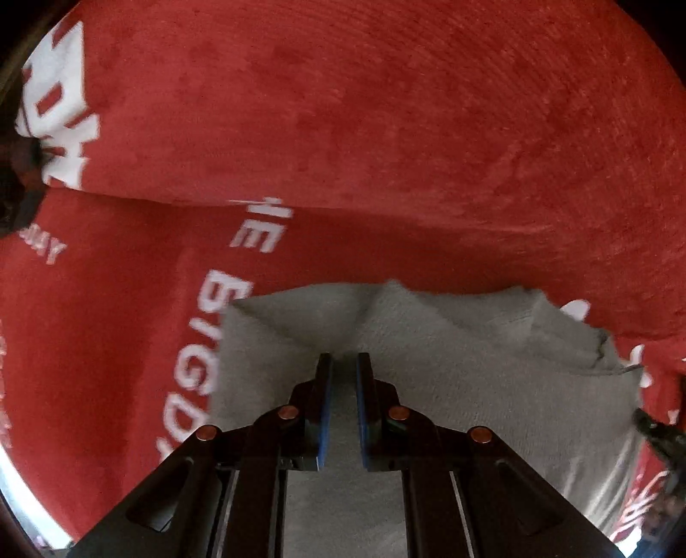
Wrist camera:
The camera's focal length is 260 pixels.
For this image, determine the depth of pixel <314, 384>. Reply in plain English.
Maybe 3.6 in.
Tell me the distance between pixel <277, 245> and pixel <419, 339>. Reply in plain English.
That's roughly 4.1 in.
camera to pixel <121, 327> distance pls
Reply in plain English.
Maybe 5.4 in.
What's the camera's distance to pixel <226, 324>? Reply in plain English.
Pixel <226, 324> sits about 4.8 in away.
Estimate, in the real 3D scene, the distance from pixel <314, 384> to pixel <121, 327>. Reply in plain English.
They're about 6.1 in apart.
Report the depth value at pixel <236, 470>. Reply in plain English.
It's roughly 2.4 in from the lens.
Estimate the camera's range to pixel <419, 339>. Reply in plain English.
4.8 in or so.
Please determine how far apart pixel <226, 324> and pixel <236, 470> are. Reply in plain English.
3.0 in or so.
